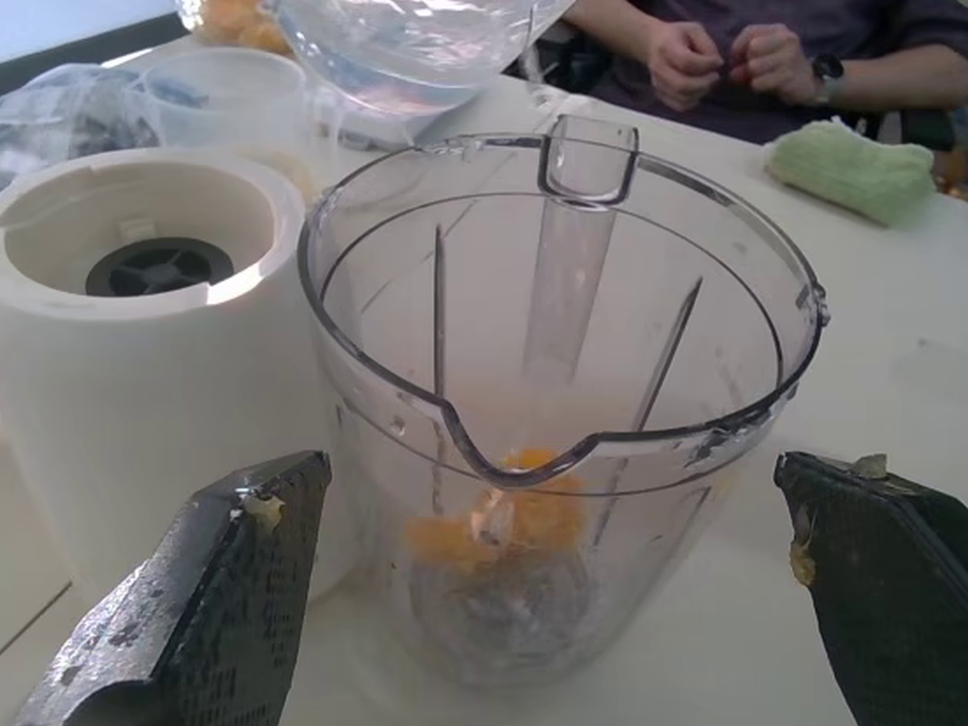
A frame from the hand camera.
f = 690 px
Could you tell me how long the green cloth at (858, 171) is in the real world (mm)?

Roughly 132 mm.

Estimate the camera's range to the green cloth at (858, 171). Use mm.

Roughly 579 mm.

